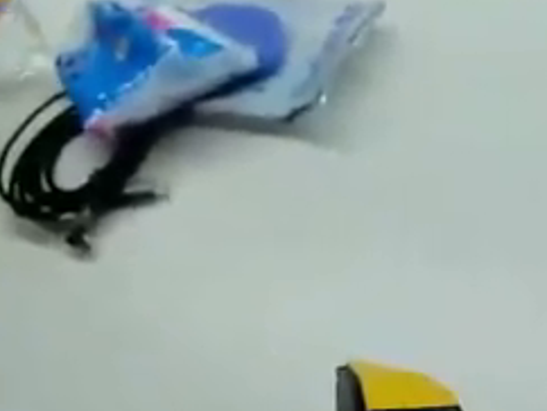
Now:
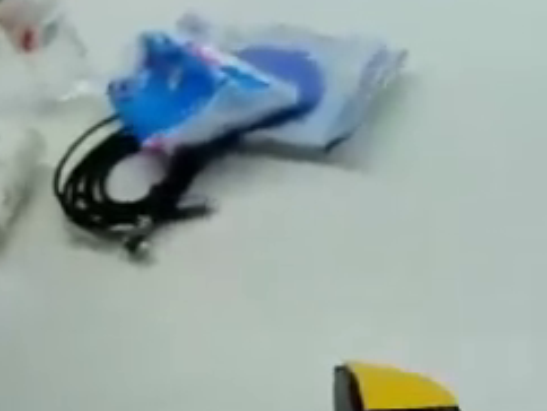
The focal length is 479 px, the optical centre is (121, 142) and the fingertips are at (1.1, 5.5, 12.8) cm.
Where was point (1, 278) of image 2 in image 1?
out of view
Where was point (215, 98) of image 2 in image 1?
[158, 69]
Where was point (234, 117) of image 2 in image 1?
[180, 89]
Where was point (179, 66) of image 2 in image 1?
[126, 35]
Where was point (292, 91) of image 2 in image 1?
[250, 55]
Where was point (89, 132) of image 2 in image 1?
[34, 113]
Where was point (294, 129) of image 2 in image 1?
[253, 98]
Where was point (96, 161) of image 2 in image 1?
[42, 146]
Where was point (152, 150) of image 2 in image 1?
[94, 131]
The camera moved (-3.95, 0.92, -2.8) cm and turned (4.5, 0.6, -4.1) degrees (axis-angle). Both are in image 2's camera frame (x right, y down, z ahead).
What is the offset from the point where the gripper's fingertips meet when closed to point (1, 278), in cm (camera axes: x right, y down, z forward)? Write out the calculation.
Match in image 1: out of view, so can't triangulate
Depth ≈ 32.0 cm
Right of the camera ≈ -8.5 cm
Down from the camera ≈ 9.6 cm
From the fingertips = (right, down, depth) − fingertips = (-8.5, 9.6, 32.0) − (1.1, 5.5, 12.8) = (-9.6, 4.1, 19.2) cm
Between the fingers? no
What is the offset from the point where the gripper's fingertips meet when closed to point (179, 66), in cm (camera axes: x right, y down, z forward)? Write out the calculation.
Match in image 1: (126, 35)
Lens distortion: small
Corrected for the turn = (126, 35) rotated by (-4.5, -0.6, 4.1) degrees = (127, 74)
Parallax in x = 127 − 179 = -52 px
Pixels from centre = 127 − 121 = 6 px
Depth = (focal length × move right − pixels from centre × move ahead) / parallax = (479 × (-3.95) − 6 × (-2.8)) / (-52) = (-1892.05 − (-16.8)) / (-52) = -1875.25 / (-52) = 36.1 cm
Right of the camera ≈ 4.5 cm
Down from the camera ≈ -5.8 cm
From the fingertips = (right, down, depth) − fingertips = (4.5, -5.8, 36.1) − (1.1, 5.5, 12.8) = (3.4, -11.3, 23.3) cm
Between the fingers? no
